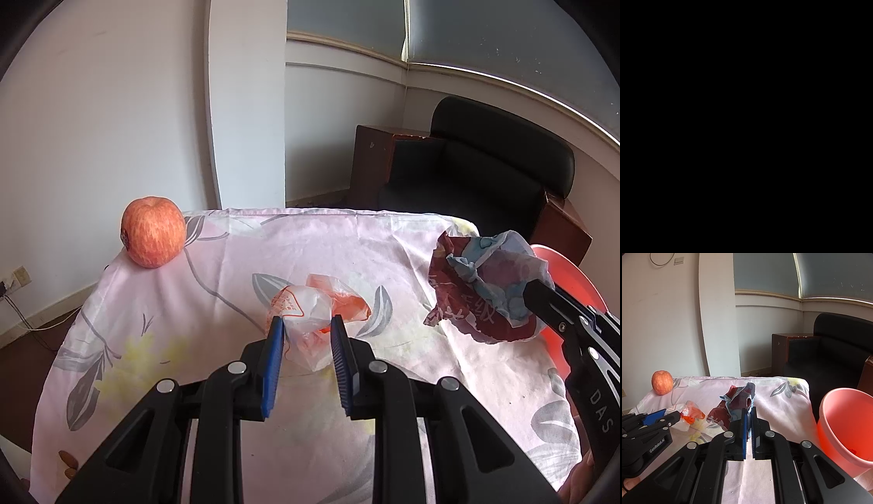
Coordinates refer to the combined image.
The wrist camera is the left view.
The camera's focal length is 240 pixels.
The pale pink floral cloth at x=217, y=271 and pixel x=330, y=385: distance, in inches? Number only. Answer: 6.2
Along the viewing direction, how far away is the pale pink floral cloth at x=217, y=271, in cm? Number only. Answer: 23.7
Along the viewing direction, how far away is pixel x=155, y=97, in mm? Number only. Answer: 548
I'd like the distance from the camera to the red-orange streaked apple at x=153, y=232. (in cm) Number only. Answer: 20.9
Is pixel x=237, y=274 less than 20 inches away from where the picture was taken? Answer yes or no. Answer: yes
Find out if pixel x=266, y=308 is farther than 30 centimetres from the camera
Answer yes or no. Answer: no
